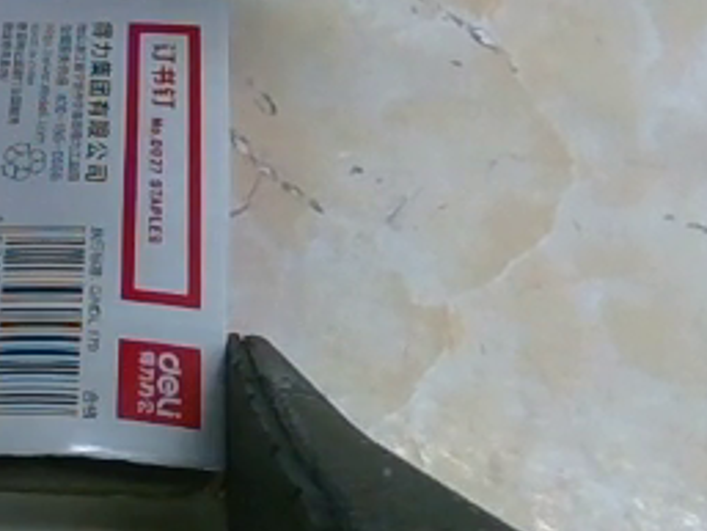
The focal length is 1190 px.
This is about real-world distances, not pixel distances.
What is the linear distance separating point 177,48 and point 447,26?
0.043 m

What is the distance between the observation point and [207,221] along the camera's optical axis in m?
0.140

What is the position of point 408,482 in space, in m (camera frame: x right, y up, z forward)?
(0.004, -0.018, 0.102)

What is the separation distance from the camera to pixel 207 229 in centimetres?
14.0

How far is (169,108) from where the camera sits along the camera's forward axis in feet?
0.473

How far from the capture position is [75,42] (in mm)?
145

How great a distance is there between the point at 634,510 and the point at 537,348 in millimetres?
22

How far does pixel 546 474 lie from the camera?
151mm

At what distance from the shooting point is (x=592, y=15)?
0.179 metres

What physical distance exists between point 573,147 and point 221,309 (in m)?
0.058

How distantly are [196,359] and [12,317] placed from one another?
2.1 centimetres

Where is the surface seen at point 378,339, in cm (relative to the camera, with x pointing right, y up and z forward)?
(0.2, -0.9, 15.2)

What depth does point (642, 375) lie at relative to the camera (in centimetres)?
15.9

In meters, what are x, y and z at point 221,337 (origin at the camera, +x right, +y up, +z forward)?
(-0.015, -0.008, 0.136)

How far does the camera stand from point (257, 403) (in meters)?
0.122

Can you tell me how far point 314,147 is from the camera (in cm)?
16.1
